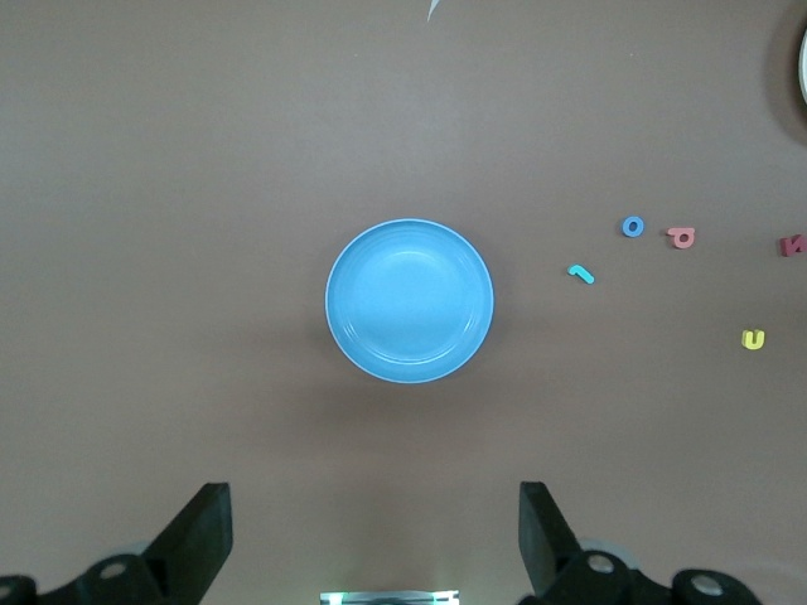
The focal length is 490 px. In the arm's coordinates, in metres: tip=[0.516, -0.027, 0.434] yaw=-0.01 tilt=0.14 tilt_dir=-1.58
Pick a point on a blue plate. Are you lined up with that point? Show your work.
Blue plate: pixel (410, 289)
Going straight down, the gripper lands at: (398, 277)
Offset right in the picture: about 0.013 m
Offset up in the picture: about -0.015 m
Picture right, in the arm's axes = (cos(yaw), sin(yaw)) = (cos(-0.01), sin(-0.01)) = (1.000, -0.010)
Picture up, in the arm's axes = (-sin(yaw), cos(yaw)) = (0.010, 1.000)
Move = offset right * picture right + offset up * picture up = 0.013 * (1.000, -0.010) + (-0.015) * (0.010, 1.000) = (0.013, -0.015) m
New position = tip + move = (0.516, -0.027) + (0.013, -0.015) = (0.529, -0.042) m
Length of the move = sqrt(0.013^2 + (-0.015)^2) = 0.01985 m
Lined up (within 0.02 m)? 0.01985 < 0.02, so yes
